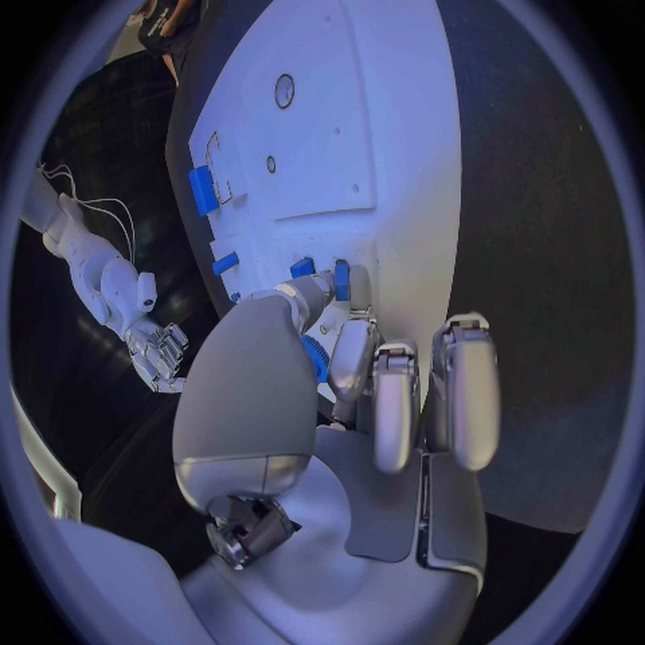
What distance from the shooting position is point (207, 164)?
19.9 cm

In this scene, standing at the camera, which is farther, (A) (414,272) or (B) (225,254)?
(B) (225,254)

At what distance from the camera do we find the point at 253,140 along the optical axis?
0.431 feet

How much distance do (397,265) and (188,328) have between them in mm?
1228

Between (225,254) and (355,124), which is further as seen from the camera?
(225,254)

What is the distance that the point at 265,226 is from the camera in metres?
0.18

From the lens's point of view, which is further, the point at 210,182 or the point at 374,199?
the point at 210,182

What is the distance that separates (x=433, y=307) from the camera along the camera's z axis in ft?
0.36

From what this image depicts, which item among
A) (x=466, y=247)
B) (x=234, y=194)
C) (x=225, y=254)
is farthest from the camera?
(x=225, y=254)

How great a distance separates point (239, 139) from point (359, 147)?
0.14 m

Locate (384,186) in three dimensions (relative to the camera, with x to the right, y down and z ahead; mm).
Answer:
(35, -65, 92)

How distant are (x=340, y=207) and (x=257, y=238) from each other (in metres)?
0.13

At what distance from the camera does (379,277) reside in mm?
126

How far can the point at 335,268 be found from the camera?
0.428ft

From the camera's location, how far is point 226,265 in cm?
23.5

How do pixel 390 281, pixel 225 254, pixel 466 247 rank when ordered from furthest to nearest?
pixel 225 254
pixel 390 281
pixel 466 247

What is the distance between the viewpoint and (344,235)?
0.12 m

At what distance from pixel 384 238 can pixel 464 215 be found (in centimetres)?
5.0

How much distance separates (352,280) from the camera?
12.6 centimetres

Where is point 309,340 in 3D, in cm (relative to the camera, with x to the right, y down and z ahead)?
(-1.9, 1.7, 22.7)

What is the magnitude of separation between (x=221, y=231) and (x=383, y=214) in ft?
0.92

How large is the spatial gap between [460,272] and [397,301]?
0.05m

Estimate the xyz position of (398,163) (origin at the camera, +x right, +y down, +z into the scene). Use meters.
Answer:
(0.040, -0.071, 0.081)
